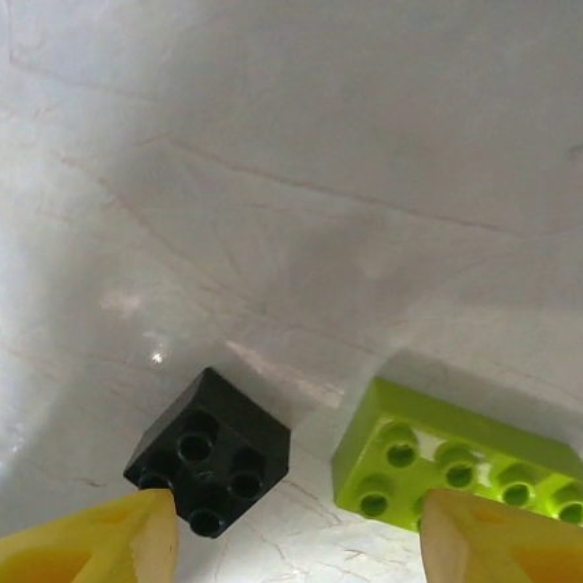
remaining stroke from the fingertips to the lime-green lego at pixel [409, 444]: 3 cm.
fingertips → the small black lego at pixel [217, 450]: 4 cm.
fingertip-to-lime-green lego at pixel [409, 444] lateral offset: 3 cm right.
